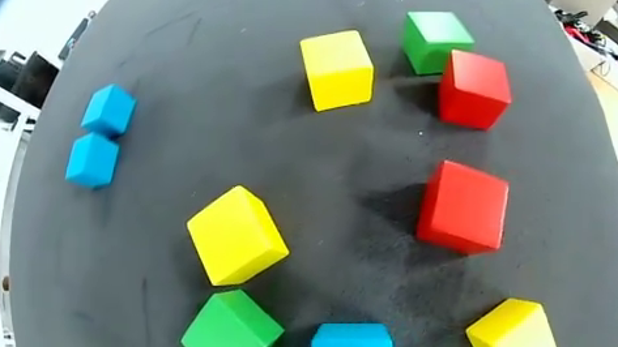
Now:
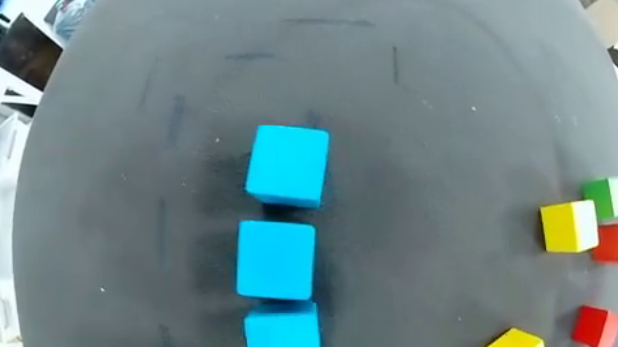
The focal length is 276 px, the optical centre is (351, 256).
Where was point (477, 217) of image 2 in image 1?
[221, 102]
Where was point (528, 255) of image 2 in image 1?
[285, 119]
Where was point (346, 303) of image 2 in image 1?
[124, 190]
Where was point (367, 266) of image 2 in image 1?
[138, 161]
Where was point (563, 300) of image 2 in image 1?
[368, 171]
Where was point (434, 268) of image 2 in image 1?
[177, 151]
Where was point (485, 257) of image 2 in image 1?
[224, 132]
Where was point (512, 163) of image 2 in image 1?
[274, 51]
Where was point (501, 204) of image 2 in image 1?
[250, 85]
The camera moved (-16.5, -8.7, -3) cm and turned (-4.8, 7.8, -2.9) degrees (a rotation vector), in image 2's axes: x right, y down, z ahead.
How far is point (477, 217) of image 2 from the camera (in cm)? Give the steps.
Match in image 1: (221, 102)
Lens distortion: too large to triangulate
Depth by eye ≈ 14.6 cm
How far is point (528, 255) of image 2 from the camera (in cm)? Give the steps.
Match in image 1: (285, 119)
Lens distortion: too large to triangulate
Depth by eye ≈ 15.2 cm
